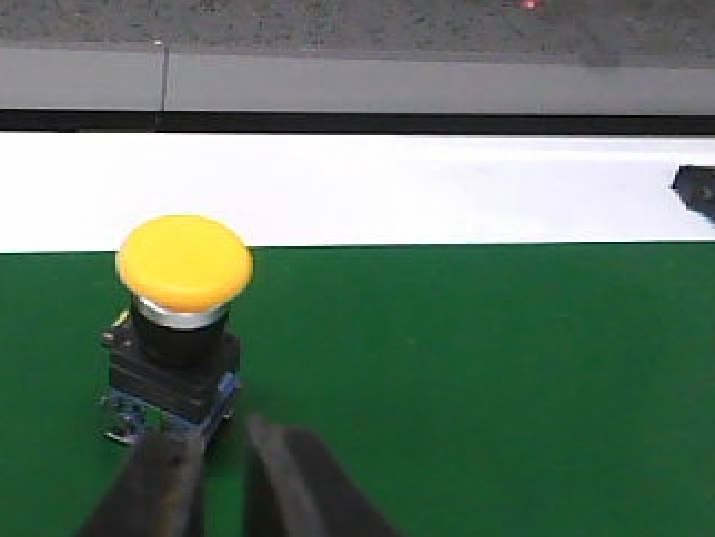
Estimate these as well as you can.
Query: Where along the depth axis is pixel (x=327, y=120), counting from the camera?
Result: 62.9 centimetres.
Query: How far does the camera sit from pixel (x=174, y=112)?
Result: 60.5 centimetres.
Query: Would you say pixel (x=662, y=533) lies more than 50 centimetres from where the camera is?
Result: No.
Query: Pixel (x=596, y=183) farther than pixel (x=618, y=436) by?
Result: 24.5 centimetres.
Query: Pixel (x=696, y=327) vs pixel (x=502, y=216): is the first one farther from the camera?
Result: No.
